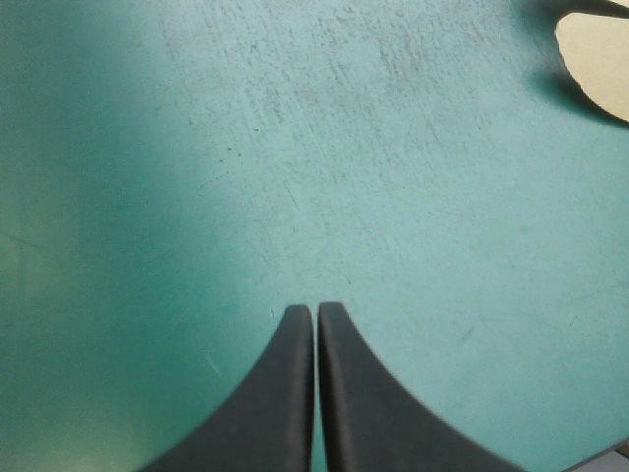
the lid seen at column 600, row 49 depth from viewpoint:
44.9 cm
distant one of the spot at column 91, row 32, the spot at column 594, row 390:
the spot at column 91, row 32
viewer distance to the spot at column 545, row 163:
41.9 cm
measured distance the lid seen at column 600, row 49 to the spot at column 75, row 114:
47.9 cm
